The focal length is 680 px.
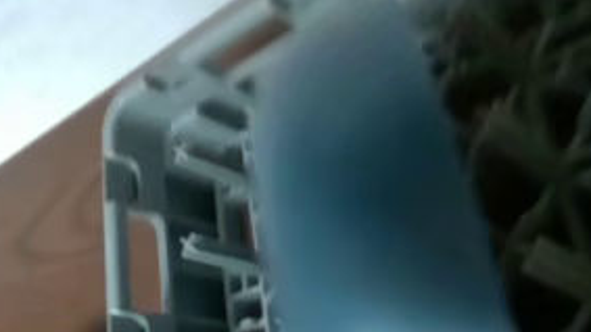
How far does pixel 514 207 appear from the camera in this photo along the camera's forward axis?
0.325 meters

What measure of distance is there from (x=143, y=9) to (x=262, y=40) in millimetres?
163

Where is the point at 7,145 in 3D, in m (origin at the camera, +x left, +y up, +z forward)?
(0.282, 0.021, 0.637)

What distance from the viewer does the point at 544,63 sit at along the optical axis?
331 mm

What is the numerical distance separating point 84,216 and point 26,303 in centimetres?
10.8

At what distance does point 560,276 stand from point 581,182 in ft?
0.139

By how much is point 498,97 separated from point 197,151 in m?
0.183

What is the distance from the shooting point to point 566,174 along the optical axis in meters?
0.315

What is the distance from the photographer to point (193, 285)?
0.394 metres

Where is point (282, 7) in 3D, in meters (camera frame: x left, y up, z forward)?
(0.007, 0.077, 0.333)

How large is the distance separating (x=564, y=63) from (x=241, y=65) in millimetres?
163

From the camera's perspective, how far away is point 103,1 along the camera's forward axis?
47.5cm

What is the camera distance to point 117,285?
1.166ft

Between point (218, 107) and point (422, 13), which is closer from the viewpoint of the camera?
point (422, 13)

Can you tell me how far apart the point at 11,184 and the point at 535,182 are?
1.689 feet

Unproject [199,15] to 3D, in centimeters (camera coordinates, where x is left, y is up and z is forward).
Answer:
(7.3, 11.3, 50.7)

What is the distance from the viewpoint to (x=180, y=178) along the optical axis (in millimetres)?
422

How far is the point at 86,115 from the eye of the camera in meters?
0.594

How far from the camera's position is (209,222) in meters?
0.426

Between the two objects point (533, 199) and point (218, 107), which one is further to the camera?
point (218, 107)
